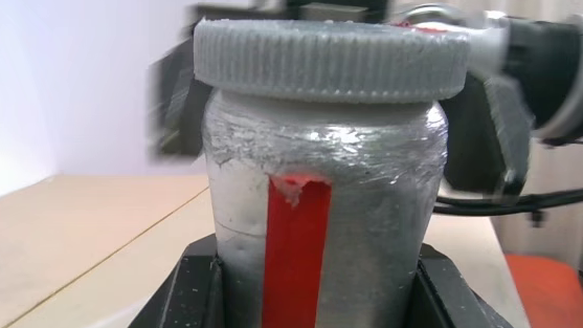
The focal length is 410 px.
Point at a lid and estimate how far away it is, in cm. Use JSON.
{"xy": [330, 60], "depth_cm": 5.7}
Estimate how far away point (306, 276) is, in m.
0.067
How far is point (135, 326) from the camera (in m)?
0.066
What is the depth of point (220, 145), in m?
0.068
